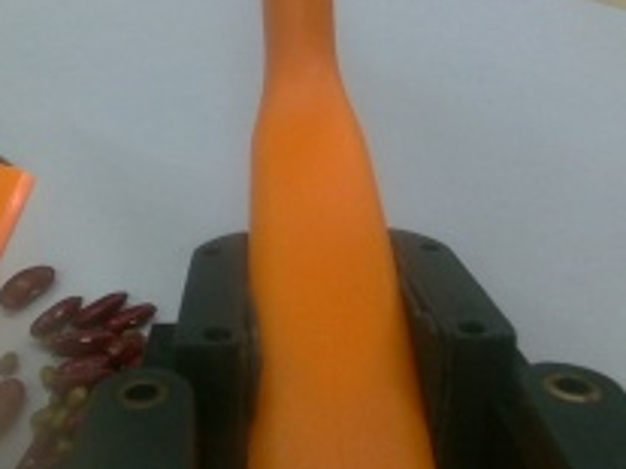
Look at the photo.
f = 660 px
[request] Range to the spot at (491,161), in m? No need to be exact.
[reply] Roughly 0.23 m.
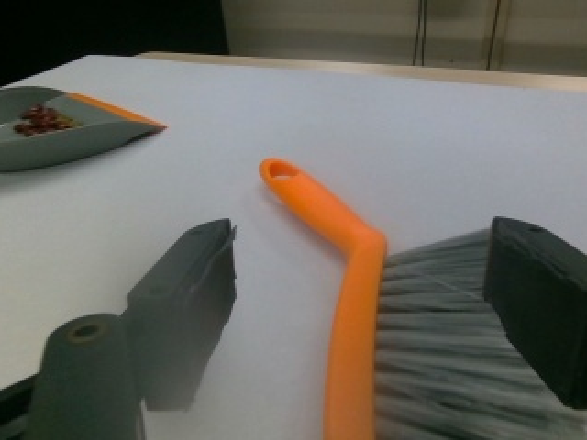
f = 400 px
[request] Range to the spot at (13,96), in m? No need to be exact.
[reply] Roughly 0.41 m.
